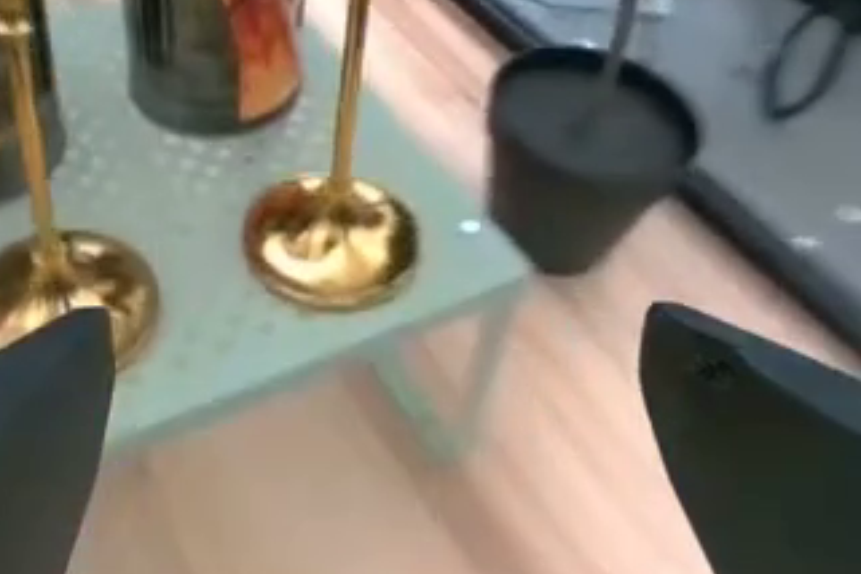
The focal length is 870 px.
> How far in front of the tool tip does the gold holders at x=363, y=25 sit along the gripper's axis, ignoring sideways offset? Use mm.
170 mm
